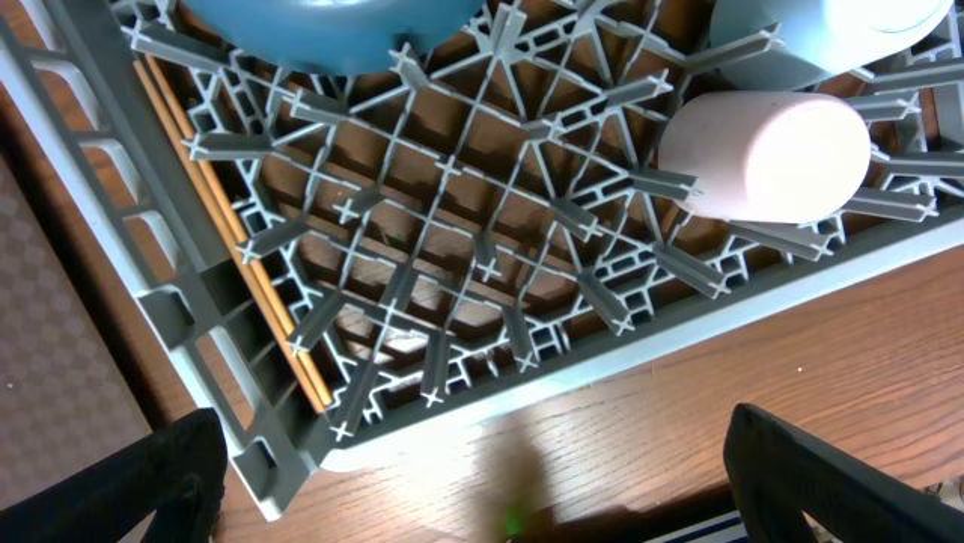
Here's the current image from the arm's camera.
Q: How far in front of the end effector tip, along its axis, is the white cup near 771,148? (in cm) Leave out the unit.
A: 15
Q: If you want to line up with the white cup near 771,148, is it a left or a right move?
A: right
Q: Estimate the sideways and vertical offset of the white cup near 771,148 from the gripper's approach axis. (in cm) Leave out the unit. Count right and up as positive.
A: (13, 3)
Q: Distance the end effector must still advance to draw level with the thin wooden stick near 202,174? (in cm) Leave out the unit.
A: 22
